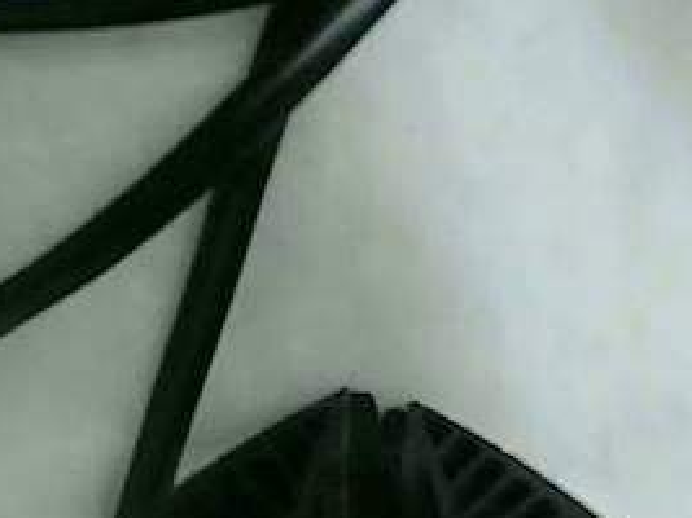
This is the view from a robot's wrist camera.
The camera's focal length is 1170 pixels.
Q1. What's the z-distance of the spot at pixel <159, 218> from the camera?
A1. ~0.120 m

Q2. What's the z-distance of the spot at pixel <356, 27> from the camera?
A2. ~0.111 m

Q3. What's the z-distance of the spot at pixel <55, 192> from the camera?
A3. ~0.124 m

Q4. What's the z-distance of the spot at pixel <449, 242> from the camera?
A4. ~0.124 m

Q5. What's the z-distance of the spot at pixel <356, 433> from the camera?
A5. ~0.121 m

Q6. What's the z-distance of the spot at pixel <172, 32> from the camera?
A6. ~0.118 m

